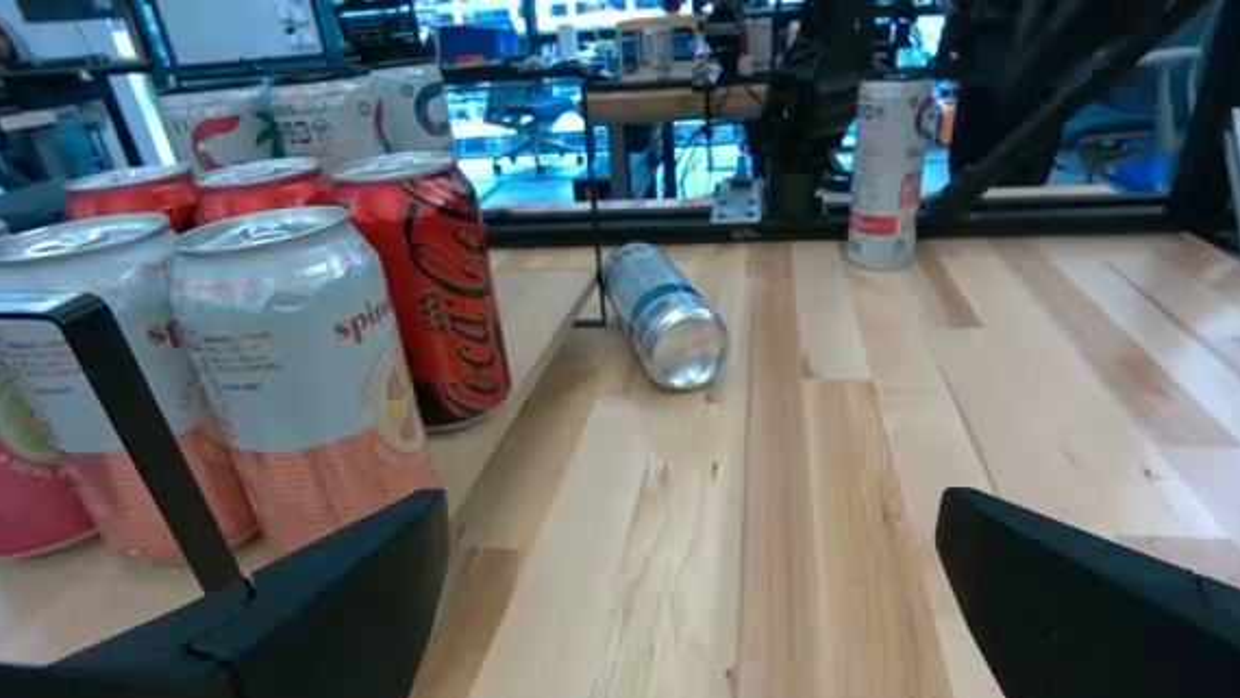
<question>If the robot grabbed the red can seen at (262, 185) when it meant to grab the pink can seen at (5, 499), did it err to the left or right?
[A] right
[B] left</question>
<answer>A</answer>
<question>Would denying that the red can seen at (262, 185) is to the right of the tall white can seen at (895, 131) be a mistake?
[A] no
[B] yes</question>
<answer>A</answer>
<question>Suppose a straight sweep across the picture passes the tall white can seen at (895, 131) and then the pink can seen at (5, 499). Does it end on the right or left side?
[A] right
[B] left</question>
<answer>B</answer>
